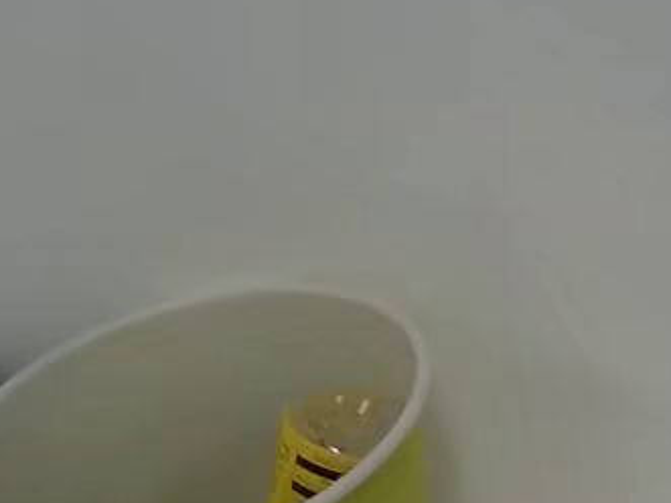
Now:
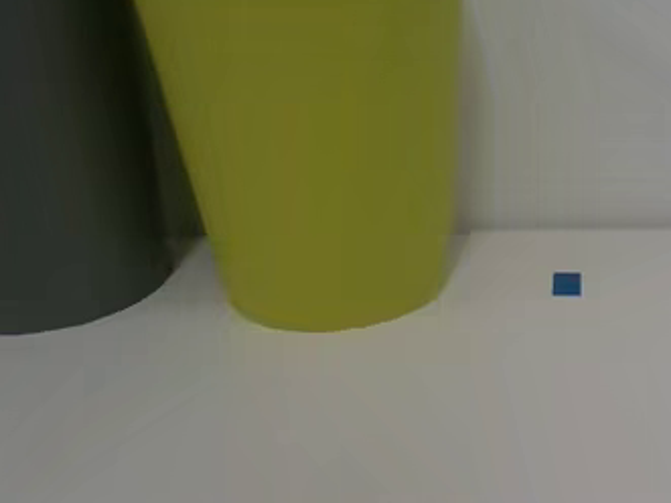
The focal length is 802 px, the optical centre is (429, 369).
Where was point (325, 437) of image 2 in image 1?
out of view
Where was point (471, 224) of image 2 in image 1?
out of view
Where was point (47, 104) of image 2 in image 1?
out of view
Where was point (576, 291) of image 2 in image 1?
out of view
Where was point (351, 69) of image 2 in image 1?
out of view
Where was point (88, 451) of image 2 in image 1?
out of view
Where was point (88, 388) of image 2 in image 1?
out of view
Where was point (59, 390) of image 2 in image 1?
out of view
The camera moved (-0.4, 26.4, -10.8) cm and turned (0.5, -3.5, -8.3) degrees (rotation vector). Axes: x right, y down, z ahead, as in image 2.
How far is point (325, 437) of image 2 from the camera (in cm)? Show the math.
Same point in image 1: out of view, so can't triangulate
Depth by eye ≈ 40.1 cm
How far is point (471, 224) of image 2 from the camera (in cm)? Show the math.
Same point in image 1: out of view, so can't triangulate
Depth by eye ≈ 64.1 cm
